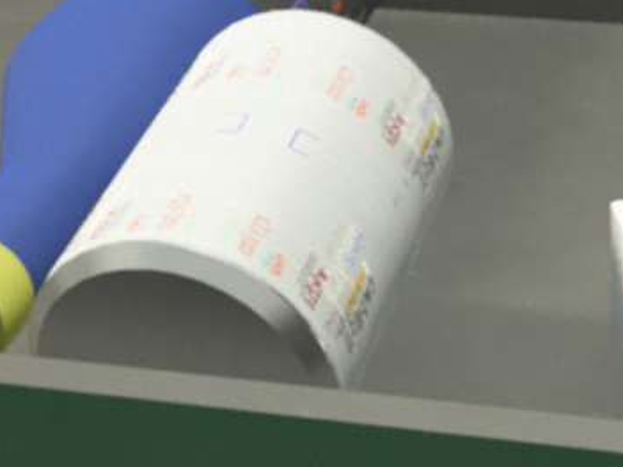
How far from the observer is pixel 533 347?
522mm

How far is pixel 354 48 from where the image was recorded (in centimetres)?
49.2

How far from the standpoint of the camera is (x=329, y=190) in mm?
453

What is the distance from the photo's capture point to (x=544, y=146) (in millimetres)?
633

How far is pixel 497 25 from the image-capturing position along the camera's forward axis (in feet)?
2.40

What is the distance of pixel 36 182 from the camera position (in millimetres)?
503

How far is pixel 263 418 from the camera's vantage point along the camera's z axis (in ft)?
1.20

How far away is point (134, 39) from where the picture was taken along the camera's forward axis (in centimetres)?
54.2

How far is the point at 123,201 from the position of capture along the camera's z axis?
17.58 inches
